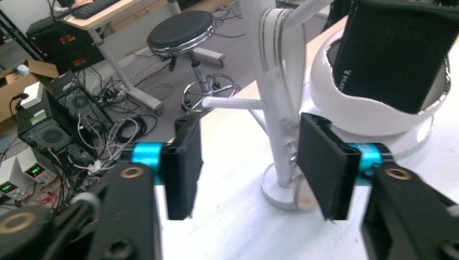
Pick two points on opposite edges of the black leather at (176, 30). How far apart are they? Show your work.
Actual span ≈ 29.7 cm
Endpoints: (147, 43), (212, 15)
Span in the image = sqrt((212 - 147)^2 + (43 - 15)^2) = 71 px
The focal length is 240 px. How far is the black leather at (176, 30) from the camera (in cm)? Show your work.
Depth = focal length * actual span / span in the image = 240 * 29.7 / 71 = 100.4 cm
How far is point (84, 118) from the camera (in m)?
1.373
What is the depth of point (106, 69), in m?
2.064
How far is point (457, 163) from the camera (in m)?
0.241
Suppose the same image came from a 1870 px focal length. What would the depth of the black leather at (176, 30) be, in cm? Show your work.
Depth = focal length * actual span / span in the image = 1870 * 29.7 / 71 = 782.2 cm
